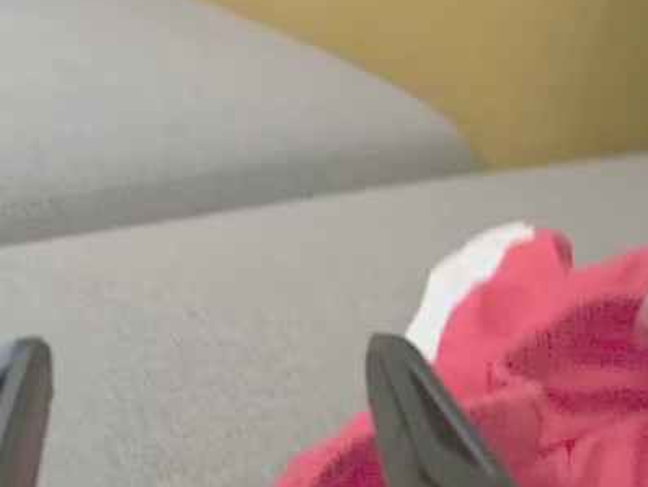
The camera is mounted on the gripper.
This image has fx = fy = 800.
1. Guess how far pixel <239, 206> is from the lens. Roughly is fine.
591 mm
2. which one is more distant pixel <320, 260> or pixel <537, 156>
pixel <537, 156>
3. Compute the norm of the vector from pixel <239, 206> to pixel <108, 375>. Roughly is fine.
335 mm
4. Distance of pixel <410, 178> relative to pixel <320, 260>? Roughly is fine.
335 mm
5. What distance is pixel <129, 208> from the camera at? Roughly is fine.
544 mm
